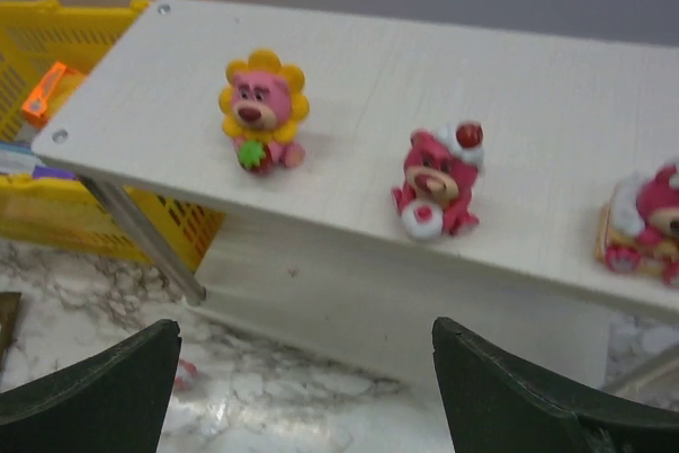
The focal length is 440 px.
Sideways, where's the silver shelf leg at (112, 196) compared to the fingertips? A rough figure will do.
Around 172 mm left.

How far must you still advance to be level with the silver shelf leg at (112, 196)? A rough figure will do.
Still 211 mm.

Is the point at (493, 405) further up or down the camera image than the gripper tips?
The point at (493, 405) is further down in the camera image.

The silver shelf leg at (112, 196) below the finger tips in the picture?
No.

